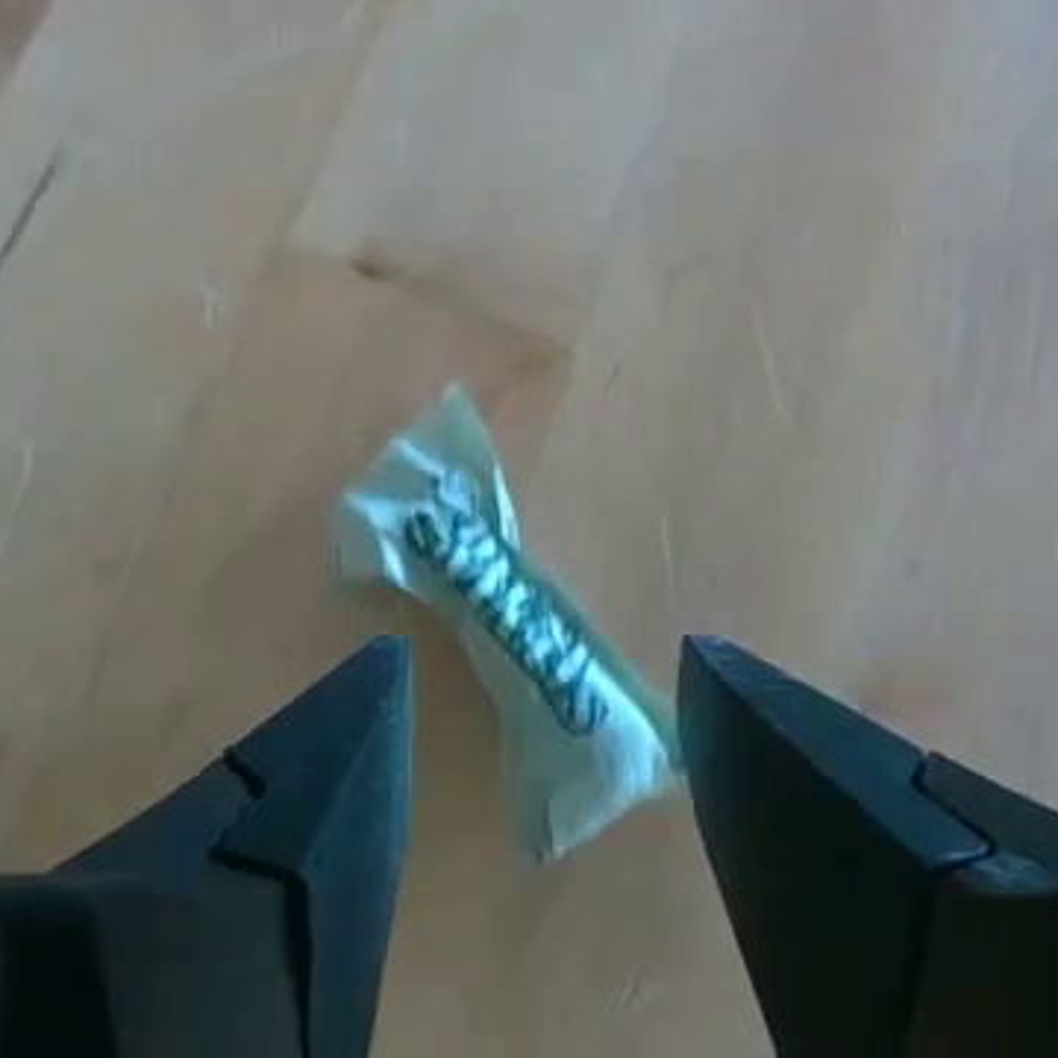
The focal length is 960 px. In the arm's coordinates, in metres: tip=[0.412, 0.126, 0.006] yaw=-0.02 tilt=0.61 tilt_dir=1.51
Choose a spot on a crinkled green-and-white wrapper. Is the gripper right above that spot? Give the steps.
Crinkled green-and-white wrapper: pixel (427, 509)
Spot straight below the gripper: (569, 686)
Error right in the image ≈ -0.016 m
Error up in the image ≈ 0.021 m
Image right, in the arm's axes = (cos(yaw), sin(yaw)) = (cos(-0.02), sin(-0.02)) = (1.000, -0.020)
Image up, in the arm's axes = (-sin(yaw), cos(yaw)) = (0.020, 1.000)
Move = error right * image right + error up * image up = -0.016 * (1.000, -0.020) + 0.021 * (0.020, 1.000) = (-0.016, 0.021) m
Target = tip + move = (0.412, 0.126) + (-0.016, 0.021) = (0.396, 0.147) m
Length of the move = sqrt((-0.016)^2 + 0.021^2) = 0.026 m
Lined up (within 0.02 m)? 0.026 >= 0.02, so no
